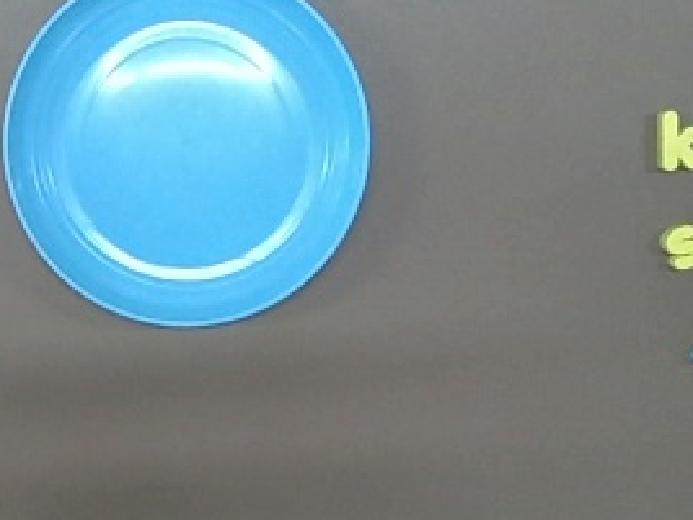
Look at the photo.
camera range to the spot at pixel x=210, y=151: 0.552 m.
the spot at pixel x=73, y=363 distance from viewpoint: 0.561 m.
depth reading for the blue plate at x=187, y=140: 0.549 m.
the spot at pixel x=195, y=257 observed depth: 0.557 m.
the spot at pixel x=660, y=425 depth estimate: 0.623 m.
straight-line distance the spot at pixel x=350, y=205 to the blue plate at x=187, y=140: 0.096 m.
